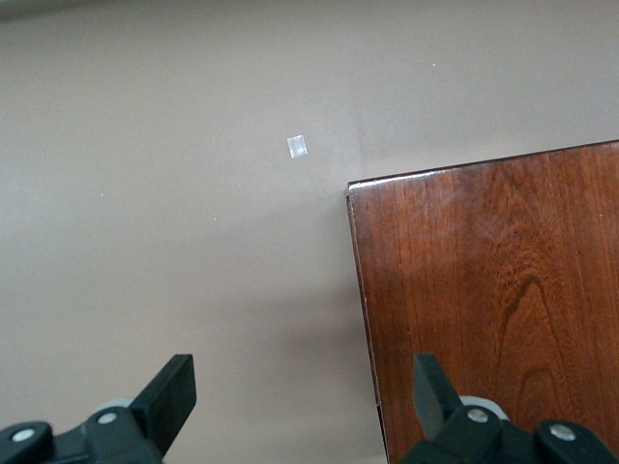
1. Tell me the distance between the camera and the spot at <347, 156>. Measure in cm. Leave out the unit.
52
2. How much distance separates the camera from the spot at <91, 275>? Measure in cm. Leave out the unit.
56
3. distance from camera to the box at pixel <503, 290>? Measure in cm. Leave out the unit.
33
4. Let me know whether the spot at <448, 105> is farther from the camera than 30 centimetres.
yes
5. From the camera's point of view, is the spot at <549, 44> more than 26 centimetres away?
yes
